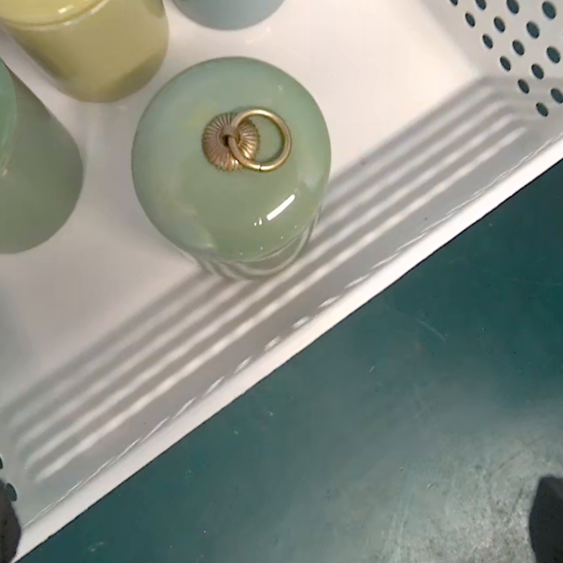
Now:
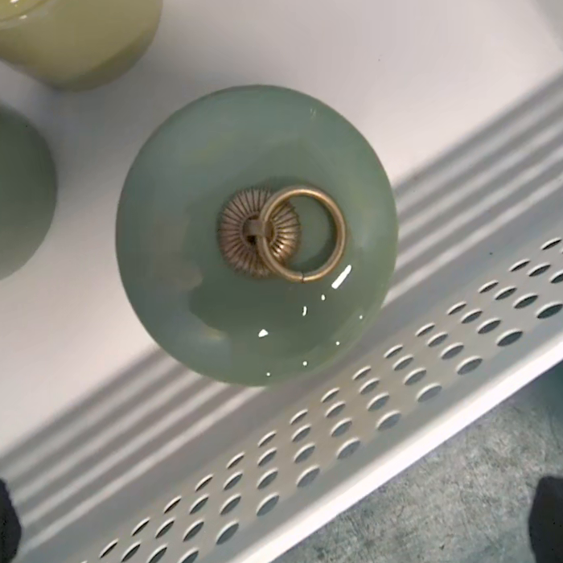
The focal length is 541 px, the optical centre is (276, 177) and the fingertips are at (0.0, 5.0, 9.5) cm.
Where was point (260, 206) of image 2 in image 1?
[230, 121]
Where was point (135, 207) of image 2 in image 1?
[144, 140]
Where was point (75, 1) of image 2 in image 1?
[104, 22]
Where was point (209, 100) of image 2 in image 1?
[195, 68]
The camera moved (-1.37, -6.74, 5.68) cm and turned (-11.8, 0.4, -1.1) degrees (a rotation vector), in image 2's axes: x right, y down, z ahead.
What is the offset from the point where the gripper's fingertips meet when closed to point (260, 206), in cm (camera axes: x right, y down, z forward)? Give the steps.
Match in image 1: (230, 121)
Lens distortion: small
With the camera's turn undone = (230, 121) rotated by (11.8, -0.4, 1.1) degrees = (226, 3)
Shift in y = 3 - 206 = -203 px
Pixels from centre = 3 - 177 = -174 px
Depth = (focal length × move down - pixels from centre × move ahead) / shift = (541 × (-6.74) - (-174) × 5.68) / (-203) = (-3646.34 - (-988.32)) / (-203) = -2658.02 / (-203) = 13.1 cm
Right of the camera = (x - centre x) × depth / focal length = (260 - 276) × 13.1 / 541 = -0.4 cm
Down from the camera = (y - centre y) × depth / focal length = (206 - 177) × 13.1 / 541 = 0.7 cm
From the fingertips = (right, down, depth) - fingertips = (-0.4, 0.7, 13.1) - (0.0, 5.0, 9.5) = (-0.4, -4.3, 3.6) cm
Would the fingertips close on that exact spot? no
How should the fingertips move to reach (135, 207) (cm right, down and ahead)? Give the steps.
Match in image 1: (144, 140)
Lens distortion: small
With the camera's turn undone = (144, 140) rotated by (11.8, -0.4, 1.1) degrees = (137, 22)
Shift in y = 22 - 207 = -185 px
Pixels from centre = 22 - 177 = -155 px
Depth = (focal length × move down - pixels from centre × move ahead) / shift = (541 × (-6.74) - (-155) × 5.68) / (-185) = (-3646.34 - (-880.4)) / (-185) = -2765.94 / (-185) = 15.0 cm
Right of the camera = (x - centre x) × depth / focal length = (135 - 276) × 15.0 / 541 = -3.9 cm
Down from the camera = (y - centre y) × depth / focal length = (207 - 177) × 15.0 / 541 = 0.8 cm
From the fingertips = (right, down, depth) - fingertips = (-3.9, 0.8, 15.0) - (0.0, 5.0, 9.5) = (-3.9, -4.2, 5.5) cm
Would the fingertips close on that exact spot? no
